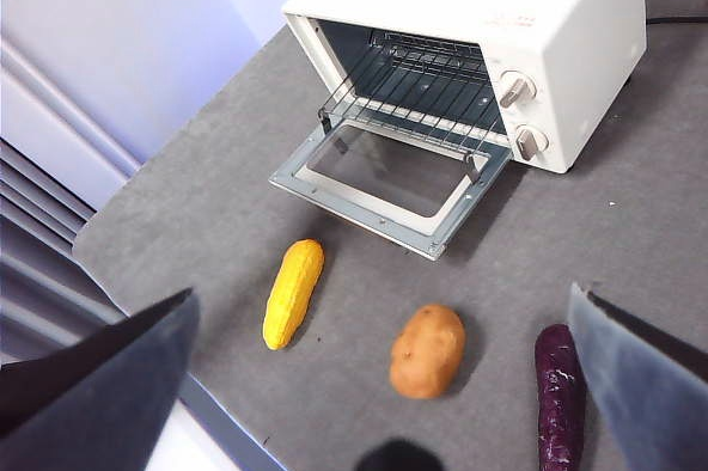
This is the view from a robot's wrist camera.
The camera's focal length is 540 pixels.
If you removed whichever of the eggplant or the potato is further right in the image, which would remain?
the potato
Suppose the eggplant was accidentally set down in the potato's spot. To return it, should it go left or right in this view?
right
